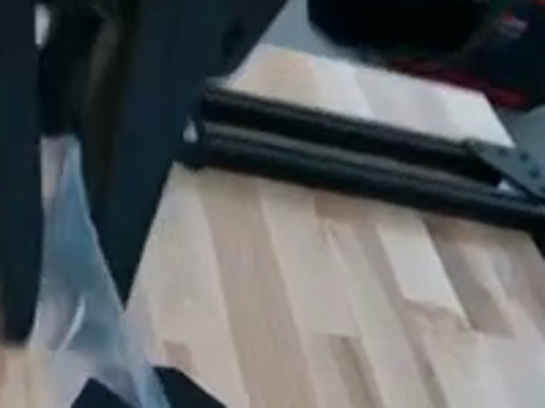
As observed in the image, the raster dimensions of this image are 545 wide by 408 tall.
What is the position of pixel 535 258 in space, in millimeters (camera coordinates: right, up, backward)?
(184, -42, -713)

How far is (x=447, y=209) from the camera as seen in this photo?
70.6cm

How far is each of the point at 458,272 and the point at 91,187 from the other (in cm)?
54.8

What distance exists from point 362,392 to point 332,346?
34 mm

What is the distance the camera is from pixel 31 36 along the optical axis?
126 millimetres

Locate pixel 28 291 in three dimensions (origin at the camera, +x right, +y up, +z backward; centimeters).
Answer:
(-3.4, -1.2, -12.0)

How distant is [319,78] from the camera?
2.560 feet

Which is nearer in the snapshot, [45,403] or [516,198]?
[45,403]

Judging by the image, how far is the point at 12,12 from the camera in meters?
0.126

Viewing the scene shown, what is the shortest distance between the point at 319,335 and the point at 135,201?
1.399ft

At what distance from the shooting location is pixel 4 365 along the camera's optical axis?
42.8 cm

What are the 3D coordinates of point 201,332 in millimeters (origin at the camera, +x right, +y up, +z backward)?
(-41, -73, -506)

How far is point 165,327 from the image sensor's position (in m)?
0.497

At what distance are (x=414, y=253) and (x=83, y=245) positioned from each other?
543 mm

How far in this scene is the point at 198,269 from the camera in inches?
21.45

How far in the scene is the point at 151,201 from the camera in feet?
0.432

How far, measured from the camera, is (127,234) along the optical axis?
12.9cm

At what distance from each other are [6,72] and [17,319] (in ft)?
0.116

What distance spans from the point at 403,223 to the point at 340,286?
0.105m
